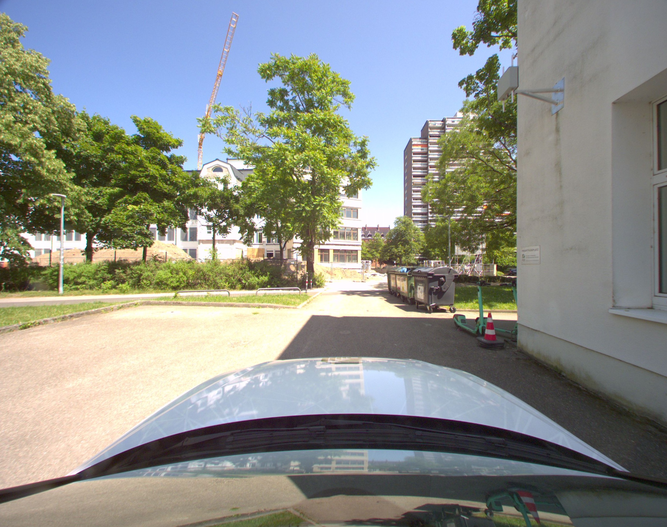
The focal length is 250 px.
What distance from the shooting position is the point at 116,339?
5.28 m

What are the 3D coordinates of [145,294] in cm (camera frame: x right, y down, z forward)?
(-977, 162, 1266)

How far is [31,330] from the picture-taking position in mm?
5744

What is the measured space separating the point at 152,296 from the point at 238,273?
4212 mm

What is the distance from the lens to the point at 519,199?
4.27 meters

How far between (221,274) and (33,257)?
8887 millimetres

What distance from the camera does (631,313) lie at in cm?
278

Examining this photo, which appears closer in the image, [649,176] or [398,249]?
[649,176]

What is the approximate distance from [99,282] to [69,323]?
28.0 feet

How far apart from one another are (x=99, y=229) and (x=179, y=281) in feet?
21.3

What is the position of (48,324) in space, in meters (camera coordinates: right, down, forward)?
(-7.04, 1.51, 6.06)

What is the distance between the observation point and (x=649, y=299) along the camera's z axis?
9.04 ft

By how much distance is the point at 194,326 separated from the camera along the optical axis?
20.7ft

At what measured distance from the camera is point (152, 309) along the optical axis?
28.1 ft

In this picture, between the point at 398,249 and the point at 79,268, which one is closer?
the point at 79,268

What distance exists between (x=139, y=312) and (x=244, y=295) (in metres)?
4.93

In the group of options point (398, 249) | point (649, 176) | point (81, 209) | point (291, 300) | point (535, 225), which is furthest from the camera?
point (398, 249)

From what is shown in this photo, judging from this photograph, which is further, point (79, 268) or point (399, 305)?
point (79, 268)

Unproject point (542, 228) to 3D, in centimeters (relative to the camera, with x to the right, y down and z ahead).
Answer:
(309, -50, 377)

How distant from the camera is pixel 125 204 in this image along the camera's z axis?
13662mm

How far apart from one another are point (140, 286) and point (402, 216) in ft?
170

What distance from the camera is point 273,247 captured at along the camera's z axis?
159 ft

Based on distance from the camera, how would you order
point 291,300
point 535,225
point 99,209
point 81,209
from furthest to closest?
point 99,209 > point 81,209 > point 291,300 > point 535,225
